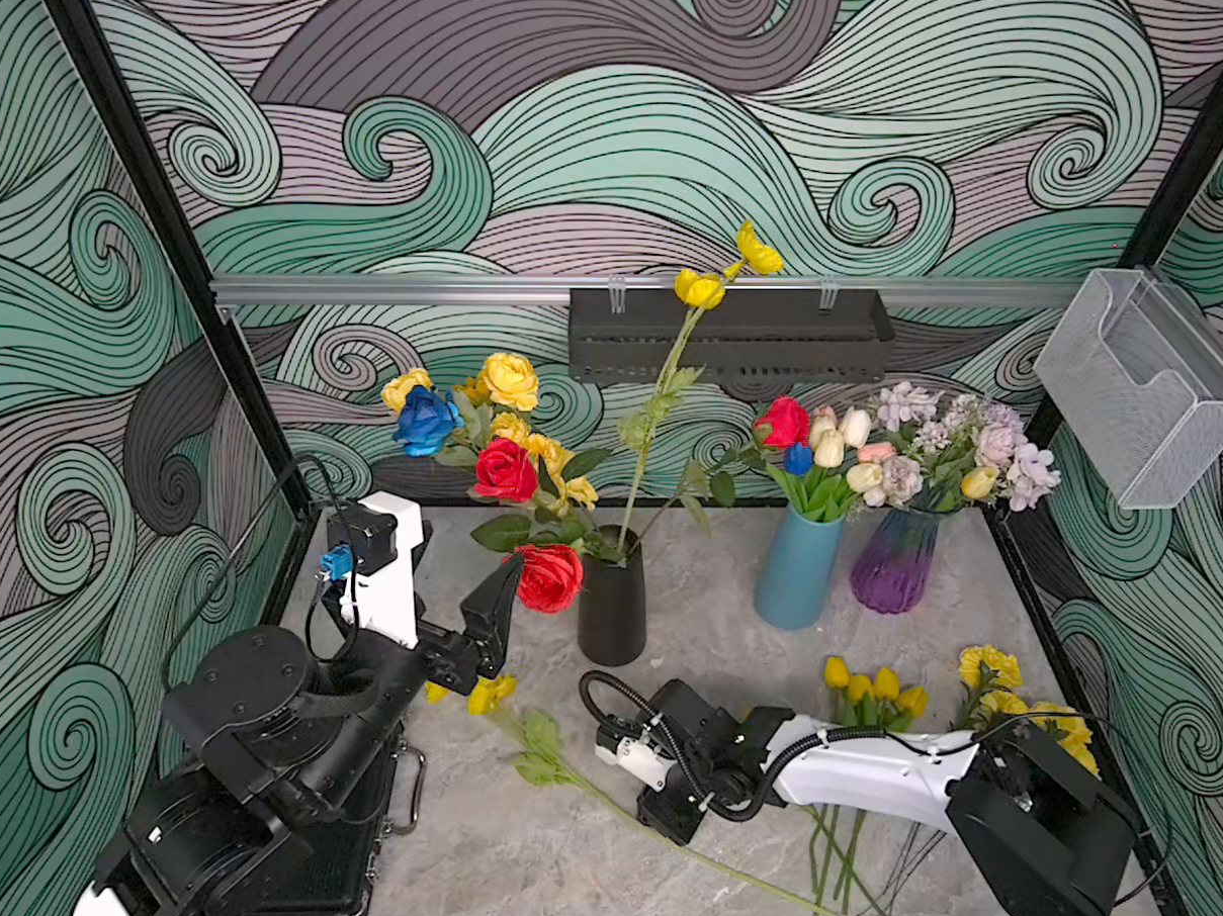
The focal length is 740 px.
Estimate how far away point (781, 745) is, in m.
0.624
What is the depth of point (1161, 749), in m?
0.920
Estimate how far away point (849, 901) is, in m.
0.831
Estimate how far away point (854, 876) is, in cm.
84.4
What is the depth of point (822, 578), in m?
1.014
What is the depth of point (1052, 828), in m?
0.488
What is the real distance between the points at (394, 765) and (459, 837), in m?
0.128
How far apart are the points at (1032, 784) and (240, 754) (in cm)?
51.2
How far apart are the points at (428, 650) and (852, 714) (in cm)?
66.5
